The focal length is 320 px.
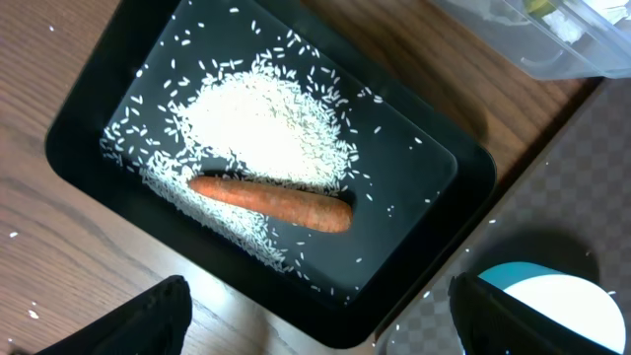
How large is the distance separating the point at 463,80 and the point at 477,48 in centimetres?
2.5

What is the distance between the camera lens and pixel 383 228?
267 millimetres

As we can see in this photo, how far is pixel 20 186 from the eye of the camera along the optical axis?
0.853ft

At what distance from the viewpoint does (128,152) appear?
25.3cm

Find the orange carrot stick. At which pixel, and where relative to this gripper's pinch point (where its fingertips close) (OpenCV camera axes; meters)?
[271, 200], offset (-0.034, -0.017, 0.145)

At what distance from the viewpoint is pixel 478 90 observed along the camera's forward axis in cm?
24.9

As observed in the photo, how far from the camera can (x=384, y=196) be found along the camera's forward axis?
0.26 m

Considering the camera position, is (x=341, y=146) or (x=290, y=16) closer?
(x=290, y=16)

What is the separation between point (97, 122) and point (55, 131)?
32mm

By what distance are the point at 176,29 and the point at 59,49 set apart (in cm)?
9.3

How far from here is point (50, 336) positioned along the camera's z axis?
0.29 metres

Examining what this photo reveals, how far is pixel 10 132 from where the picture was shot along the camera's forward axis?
25.2 cm

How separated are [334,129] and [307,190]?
53 millimetres

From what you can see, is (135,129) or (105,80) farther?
(135,129)

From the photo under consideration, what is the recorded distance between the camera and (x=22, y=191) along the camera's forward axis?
0.26m

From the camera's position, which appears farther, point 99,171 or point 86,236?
point 86,236

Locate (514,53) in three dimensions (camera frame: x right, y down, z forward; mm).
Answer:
(141, -89, 228)

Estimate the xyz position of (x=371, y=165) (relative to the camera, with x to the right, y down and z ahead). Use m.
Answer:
(0.042, -0.010, 0.256)
